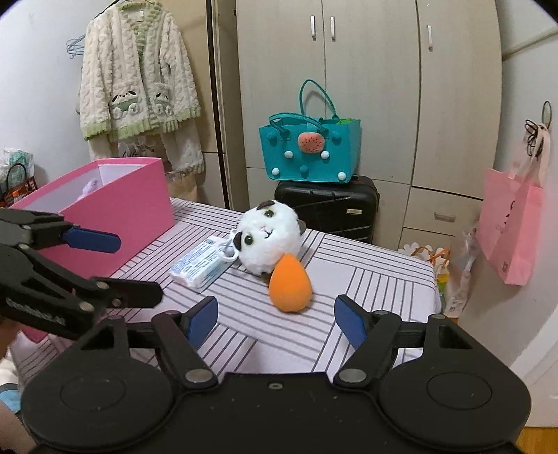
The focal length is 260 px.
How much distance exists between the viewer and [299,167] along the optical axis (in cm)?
83.4

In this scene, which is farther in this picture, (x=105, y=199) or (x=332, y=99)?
(x=332, y=99)

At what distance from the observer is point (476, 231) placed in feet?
2.278

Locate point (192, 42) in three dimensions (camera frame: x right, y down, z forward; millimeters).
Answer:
(-400, -976, 942)

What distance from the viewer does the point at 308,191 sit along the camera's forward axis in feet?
2.744

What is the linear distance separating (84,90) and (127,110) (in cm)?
21.6

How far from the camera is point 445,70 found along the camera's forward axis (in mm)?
613

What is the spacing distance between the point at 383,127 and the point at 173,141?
0.960 metres

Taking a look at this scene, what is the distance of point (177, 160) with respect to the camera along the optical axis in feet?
3.997

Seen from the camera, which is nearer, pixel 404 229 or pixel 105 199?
pixel 105 199

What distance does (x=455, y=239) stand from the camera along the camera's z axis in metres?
0.904

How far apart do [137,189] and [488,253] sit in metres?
0.883

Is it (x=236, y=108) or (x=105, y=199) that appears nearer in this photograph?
(x=105, y=199)

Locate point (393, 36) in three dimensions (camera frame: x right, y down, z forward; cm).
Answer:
(41.4, -71.7, 62.3)

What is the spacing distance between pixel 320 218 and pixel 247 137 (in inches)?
18.81

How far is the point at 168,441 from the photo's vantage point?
35mm

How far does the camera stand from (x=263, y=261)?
24.7 cm

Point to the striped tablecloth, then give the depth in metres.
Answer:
(366,279), 0.275 metres
